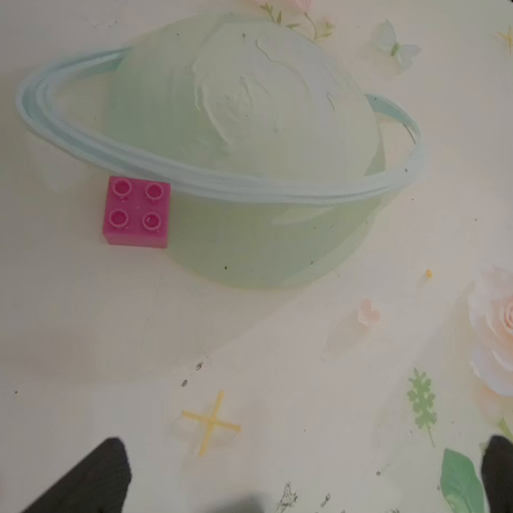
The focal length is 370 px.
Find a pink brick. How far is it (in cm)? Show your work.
Position in the image: (136, 198)
Edge pixels: (134, 245), (139, 179)
Span in the image = √((139 - 134)² + (245 - 179)²) = 66 px
Real span ≈ 3.4 cm
Depth = focal length × real span / span in the image = 370 × 3.4 / 66 = 19.1 cm
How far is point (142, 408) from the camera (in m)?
0.195
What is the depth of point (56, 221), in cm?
20.2
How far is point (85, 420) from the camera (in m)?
0.186
